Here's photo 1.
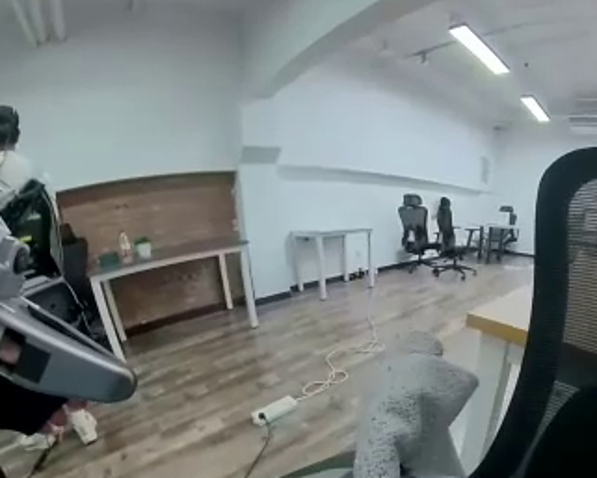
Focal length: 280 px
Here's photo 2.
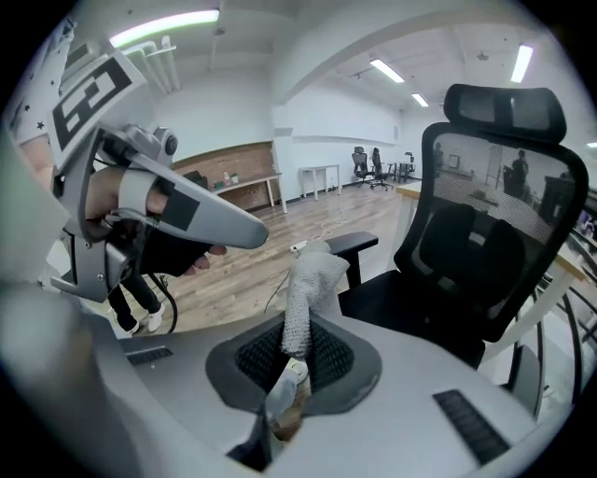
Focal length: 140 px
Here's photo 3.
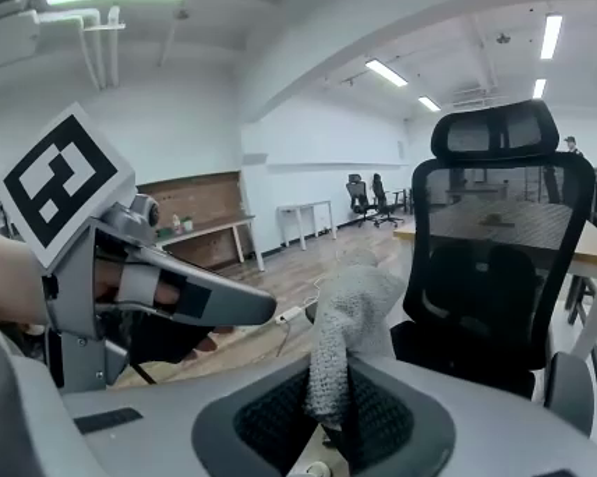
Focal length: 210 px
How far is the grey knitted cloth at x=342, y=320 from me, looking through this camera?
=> About 0.3 feet.
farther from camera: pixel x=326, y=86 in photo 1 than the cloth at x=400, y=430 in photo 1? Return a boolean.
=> True
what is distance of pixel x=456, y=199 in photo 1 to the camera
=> About 15.9 feet.
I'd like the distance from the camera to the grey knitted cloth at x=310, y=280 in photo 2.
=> About 0.4 feet.
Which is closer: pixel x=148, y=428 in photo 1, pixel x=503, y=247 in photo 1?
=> Pixel x=148, y=428 in photo 1.
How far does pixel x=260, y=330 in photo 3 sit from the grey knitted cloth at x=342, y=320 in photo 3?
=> About 5.3 feet.
